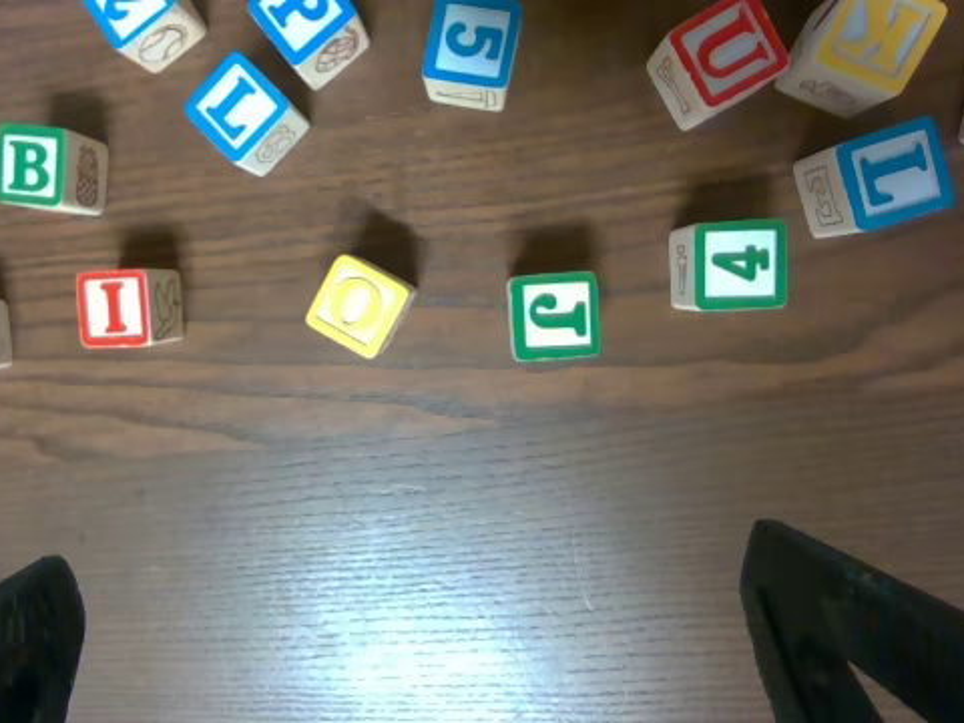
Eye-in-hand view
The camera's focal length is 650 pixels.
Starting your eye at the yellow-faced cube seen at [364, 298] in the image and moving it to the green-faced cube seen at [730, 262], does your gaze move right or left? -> right
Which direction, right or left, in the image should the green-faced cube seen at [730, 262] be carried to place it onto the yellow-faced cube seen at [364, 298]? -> left
